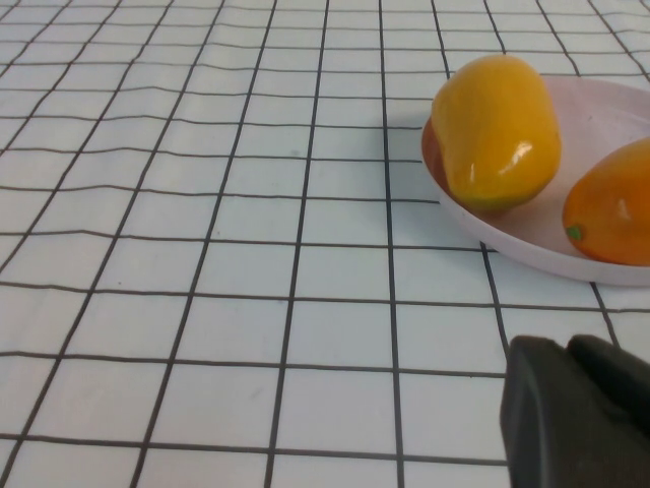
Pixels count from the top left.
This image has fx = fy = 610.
Q: Can I get the width of the fruit at pixel (493, 114)? A rough figure will do. Reply in plain English.
A: Somewhere near 2 inches.
Q: Between the fruit at pixel (493, 114) and the pink plate at pixel (603, 116), how far is it? A rough figure will do. Reply in plain English.
A: About 5 inches apart.
